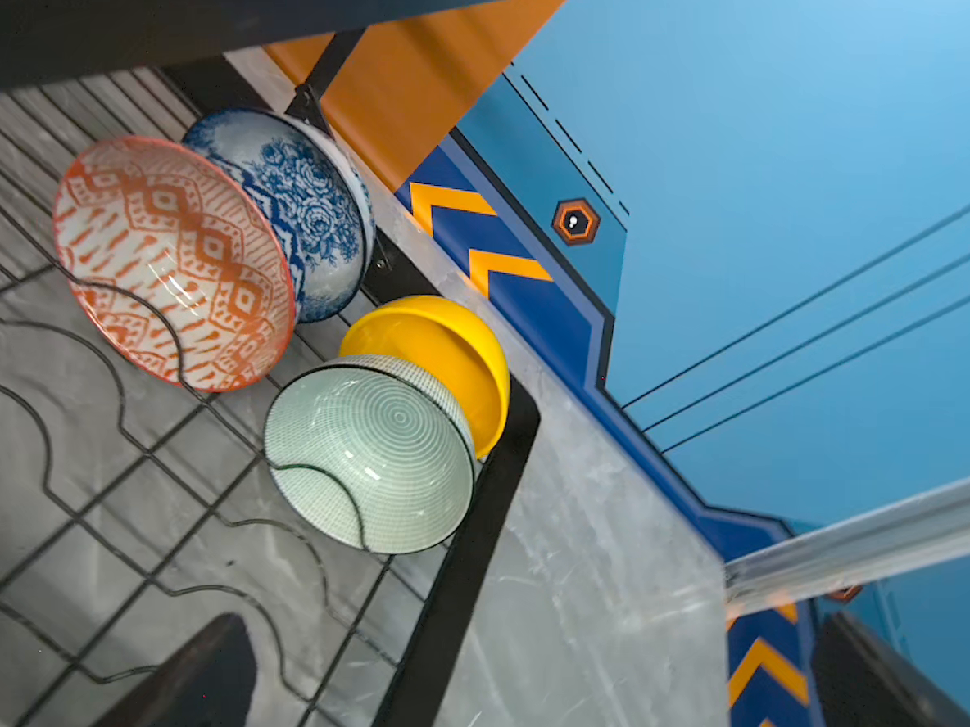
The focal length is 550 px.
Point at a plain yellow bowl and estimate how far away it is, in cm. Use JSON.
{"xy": [423, 330], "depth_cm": 33.1}
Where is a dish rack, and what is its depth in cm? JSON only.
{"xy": [34, 507], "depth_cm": 23.4}
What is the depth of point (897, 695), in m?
0.076
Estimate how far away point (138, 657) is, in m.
0.236
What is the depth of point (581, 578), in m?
0.464
